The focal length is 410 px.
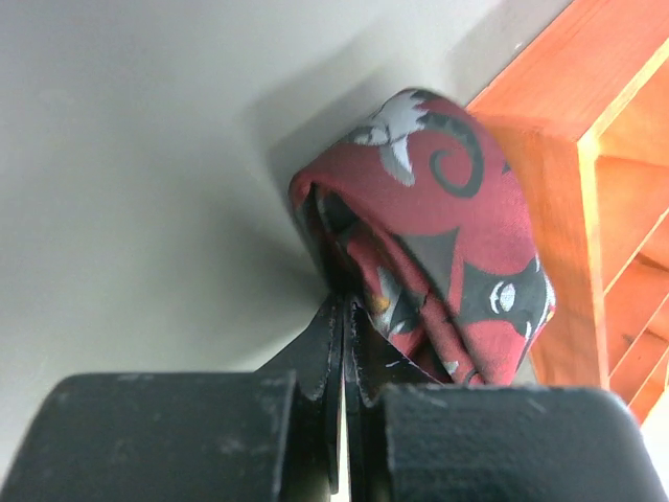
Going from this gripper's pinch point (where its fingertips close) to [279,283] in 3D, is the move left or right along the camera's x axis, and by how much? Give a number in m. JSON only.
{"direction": "left", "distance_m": 0.021}

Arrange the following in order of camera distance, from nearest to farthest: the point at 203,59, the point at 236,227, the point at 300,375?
the point at 300,375 < the point at 203,59 < the point at 236,227

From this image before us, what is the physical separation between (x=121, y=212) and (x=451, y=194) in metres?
0.080

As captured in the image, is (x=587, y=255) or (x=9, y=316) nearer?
(x=9, y=316)

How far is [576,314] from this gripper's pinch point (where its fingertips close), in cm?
11.8

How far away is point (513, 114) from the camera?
0.461 feet

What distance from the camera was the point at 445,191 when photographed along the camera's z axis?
97 millimetres

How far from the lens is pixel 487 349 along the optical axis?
104 millimetres

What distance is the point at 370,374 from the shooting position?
77 millimetres

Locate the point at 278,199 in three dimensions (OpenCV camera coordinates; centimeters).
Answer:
(-1.9, -1.6, 12.4)

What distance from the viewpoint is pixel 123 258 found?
0.104 m

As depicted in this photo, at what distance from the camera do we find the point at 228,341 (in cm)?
13.1

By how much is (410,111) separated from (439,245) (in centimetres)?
3.5

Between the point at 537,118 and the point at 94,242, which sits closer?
the point at 94,242

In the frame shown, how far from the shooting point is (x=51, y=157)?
3.46 inches

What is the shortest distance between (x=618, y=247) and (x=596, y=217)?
2.29 inches

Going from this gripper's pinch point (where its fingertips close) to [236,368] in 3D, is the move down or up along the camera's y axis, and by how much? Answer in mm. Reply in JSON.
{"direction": "down", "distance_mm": 20}

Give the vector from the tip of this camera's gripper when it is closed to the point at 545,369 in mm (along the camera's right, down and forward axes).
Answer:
(136, 60, 121)

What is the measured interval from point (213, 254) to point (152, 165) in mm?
30

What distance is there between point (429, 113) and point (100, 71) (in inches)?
2.97

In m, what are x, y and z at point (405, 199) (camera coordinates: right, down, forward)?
(0.015, -0.012, 0.094)

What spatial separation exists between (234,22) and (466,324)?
9.4 cm

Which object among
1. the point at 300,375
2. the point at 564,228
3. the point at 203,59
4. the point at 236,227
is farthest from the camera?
the point at 564,228

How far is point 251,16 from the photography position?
10.1 centimetres

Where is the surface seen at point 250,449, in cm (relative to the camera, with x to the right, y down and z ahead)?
(-0.7, 1.5, 3.1)

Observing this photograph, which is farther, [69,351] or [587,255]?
[587,255]

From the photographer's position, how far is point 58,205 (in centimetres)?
9.2
